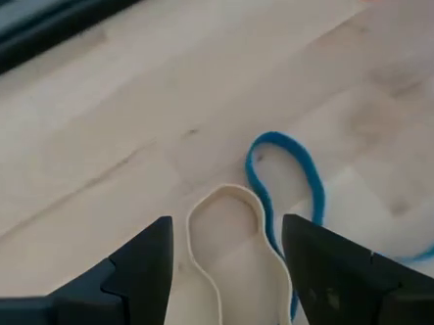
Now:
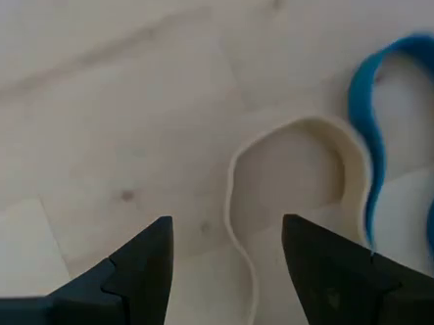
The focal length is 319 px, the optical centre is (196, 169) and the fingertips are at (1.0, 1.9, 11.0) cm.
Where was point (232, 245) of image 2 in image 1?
[199, 273]
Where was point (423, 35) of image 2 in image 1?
[274, 131]
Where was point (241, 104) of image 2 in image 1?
[184, 189]
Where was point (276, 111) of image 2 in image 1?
[205, 187]
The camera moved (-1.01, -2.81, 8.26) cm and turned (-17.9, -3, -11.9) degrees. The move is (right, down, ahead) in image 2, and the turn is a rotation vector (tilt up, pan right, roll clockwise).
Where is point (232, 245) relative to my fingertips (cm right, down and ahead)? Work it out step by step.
Match in image 1: (199, 273)
Lens distortion: small
Corrected for the turn = (199, 273) rotated by (17.9, 3, 11.9) degrees = (205, 171)
Disparity in y = 171 - 245 = -74 px
Pixels from centre = 171 - 169 = 2 px
Depth = (focal length * move down - pixels from centre * move ahead) / disparity = (319 * (-2.81) - 2 * 8.26) / (-74) = (-896.39 - 16.52) / (-74) = -912.91 / (-74) = 12.3 cm
Right of the camera = (x - centre x) * depth / focal length = (232 - 196) * 12.3 / 319 = 1.4 cm
Down from the camera = (y - centre y) * depth / focal length = (245 - 169) * 12.3 / 319 = 2.9 cm
Offset = (right, down, depth) - fingertips = (1.4, 2.9, 12.3) - (1.0, 1.9, 11.0) = (0.4, 1.0, 1.3) cm
Would the fingertips close on that exact spot? maybe
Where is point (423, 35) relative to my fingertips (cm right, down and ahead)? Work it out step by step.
Match in image 1: (274, 131)
Lens distortion: small
Corrected for the turn = (274, 131) rotated by (17.9, 3, 11.9) degrees = (317, 43)
Disparity in x = 317 - 423 = -106 px
Pixels from centre = 317 - 196 = 121 px
Depth = (focal length * move right - pixels from centre * move ahead) / disparity = (319 * (-1.01) - 121 * 8.26) / (-106) = (-322.19 - 999.46) / (-106) = -1321.65 / (-106) = 12.5 cm
Right of the camera = (x - centre x) * depth / focal length = (423 - 196) * 12.5 / 319 = 8.9 cm
Down from the camera = (y - centre y) * depth / focal length = (35 - 169) * 12.5 / 319 = -5.3 cm
Offset = (right, down, depth) - fingertips = (8.9, -5.3, 12.5) - (1.0, 1.9, 11.0) = (7.9, -7.2, 1.5) cm
Would the fingertips close on that exact spot? no
